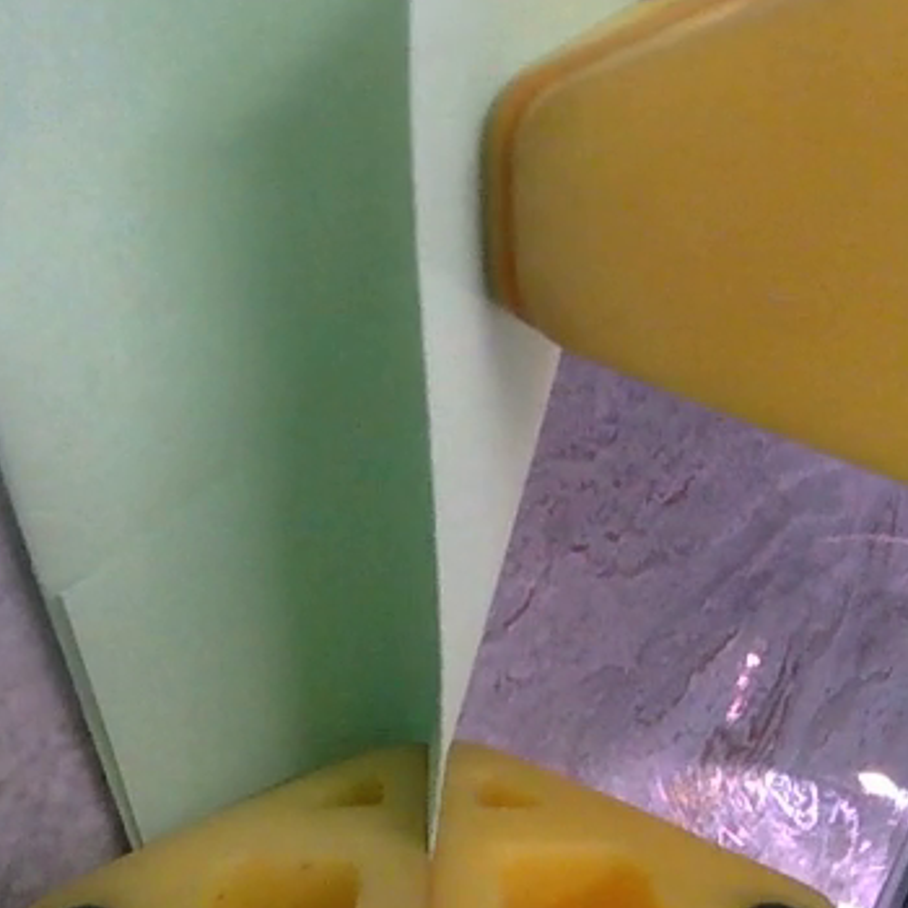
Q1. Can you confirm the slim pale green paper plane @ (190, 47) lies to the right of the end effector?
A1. No

